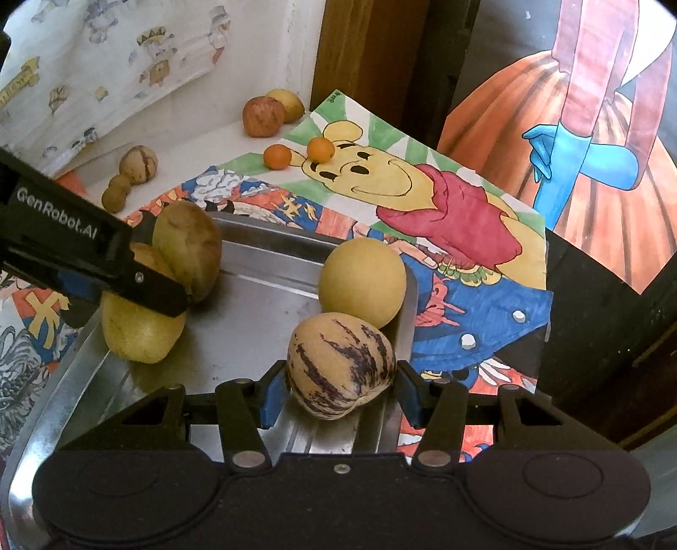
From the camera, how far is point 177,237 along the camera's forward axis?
0.596ft

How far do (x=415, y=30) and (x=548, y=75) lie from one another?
263mm

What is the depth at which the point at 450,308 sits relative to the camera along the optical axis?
224 mm

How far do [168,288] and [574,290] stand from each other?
78.3 centimetres

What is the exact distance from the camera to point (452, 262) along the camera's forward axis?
0.819 ft

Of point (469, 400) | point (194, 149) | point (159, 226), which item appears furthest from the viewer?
point (194, 149)

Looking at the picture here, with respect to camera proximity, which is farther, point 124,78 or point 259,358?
point 124,78

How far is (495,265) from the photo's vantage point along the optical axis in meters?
0.273

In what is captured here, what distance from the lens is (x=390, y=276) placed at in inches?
7.06

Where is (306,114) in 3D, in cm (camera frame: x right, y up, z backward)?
(-5.9, 29.5, -46.4)

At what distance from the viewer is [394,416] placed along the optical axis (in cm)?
15.7

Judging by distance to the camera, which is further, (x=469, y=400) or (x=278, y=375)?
(x=278, y=375)

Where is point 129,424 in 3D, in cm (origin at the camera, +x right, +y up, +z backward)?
(-5.5, -3.4, -6.2)

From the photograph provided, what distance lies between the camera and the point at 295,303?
0.218m

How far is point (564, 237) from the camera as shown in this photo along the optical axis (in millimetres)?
552

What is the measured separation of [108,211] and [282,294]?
0.705 ft

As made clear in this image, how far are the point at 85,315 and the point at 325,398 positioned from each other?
0.193 metres

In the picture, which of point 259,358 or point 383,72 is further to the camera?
point 383,72

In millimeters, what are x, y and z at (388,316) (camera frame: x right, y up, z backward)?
(27, -14, -184)

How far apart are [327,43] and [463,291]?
42.6cm

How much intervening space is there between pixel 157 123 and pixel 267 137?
0.161 metres

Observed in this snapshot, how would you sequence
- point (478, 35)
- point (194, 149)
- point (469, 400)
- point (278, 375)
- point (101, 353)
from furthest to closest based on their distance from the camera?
point (478, 35) → point (194, 149) → point (101, 353) → point (278, 375) → point (469, 400)

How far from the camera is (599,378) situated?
2.184 feet
